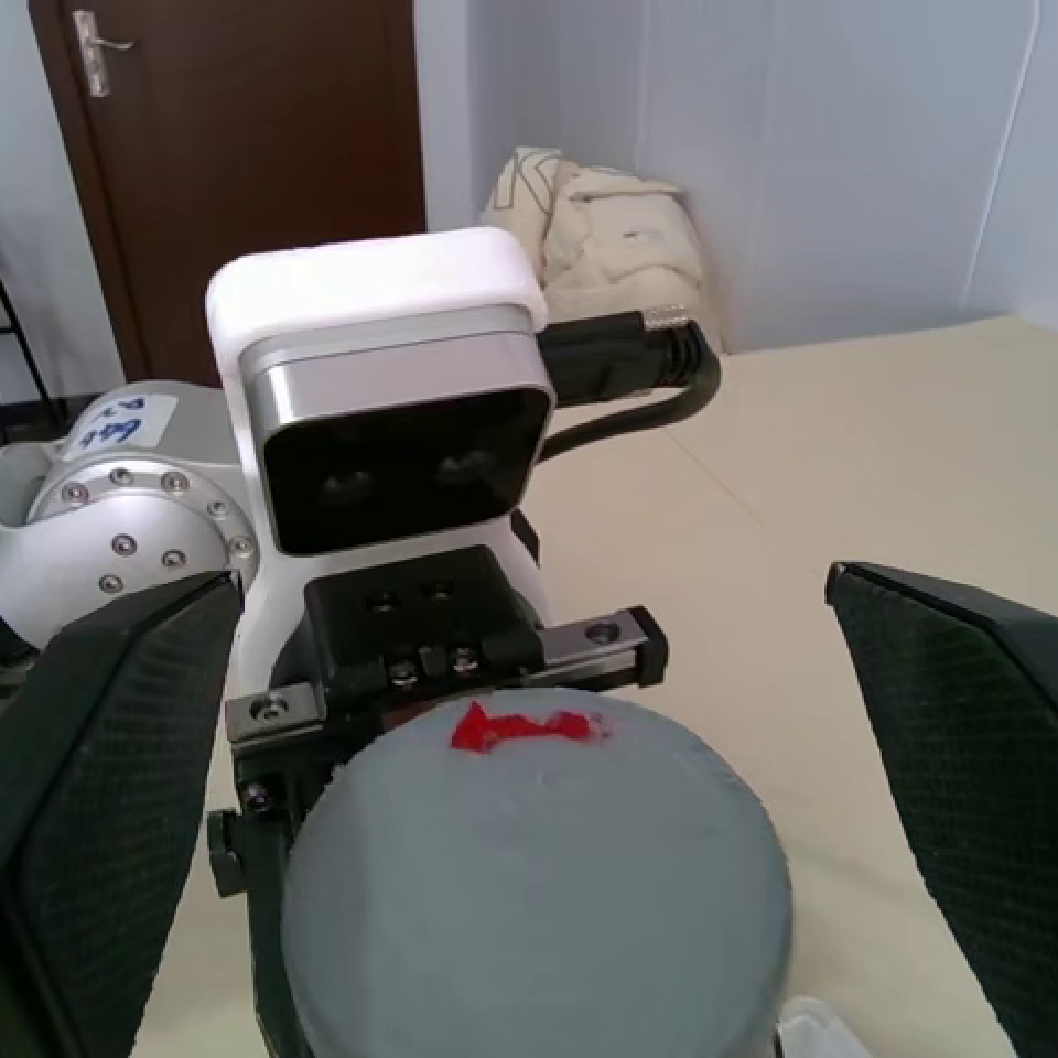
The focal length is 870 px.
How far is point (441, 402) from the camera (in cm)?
11.8
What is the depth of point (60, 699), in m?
0.07
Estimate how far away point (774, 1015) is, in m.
0.07
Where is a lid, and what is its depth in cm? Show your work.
Location: (543, 847)
Opposite edges: (285, 873), (787, 873)
Size in pixels = 787 - 285 = 502 px
Physical size: about 4.7 cm
Depth = focal length * physical size / size in pixels = 870 * 4.7 / 502 = 8.1 cm
